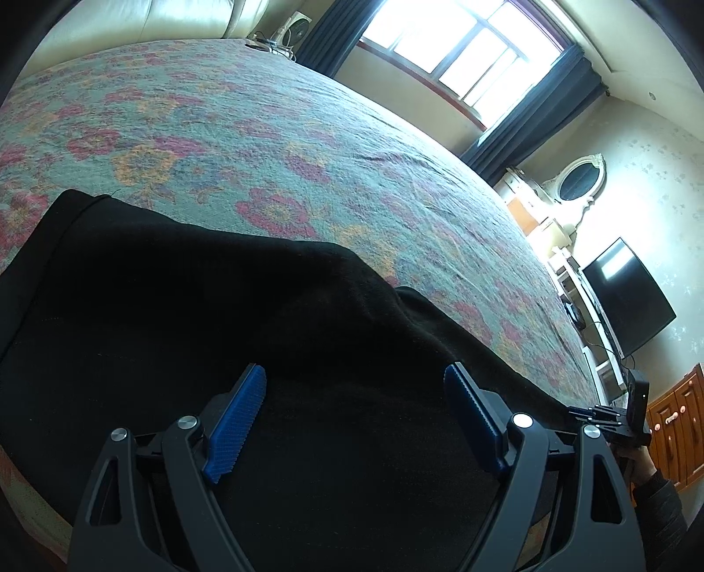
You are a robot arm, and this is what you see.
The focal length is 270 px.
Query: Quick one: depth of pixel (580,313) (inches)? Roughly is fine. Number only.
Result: 60
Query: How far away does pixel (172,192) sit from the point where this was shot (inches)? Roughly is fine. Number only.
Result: 7
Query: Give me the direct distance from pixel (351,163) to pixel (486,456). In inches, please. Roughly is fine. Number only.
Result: 17
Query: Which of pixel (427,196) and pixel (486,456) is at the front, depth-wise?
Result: pixel (486,456)
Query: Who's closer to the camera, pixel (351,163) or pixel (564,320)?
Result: pixel (351,163)
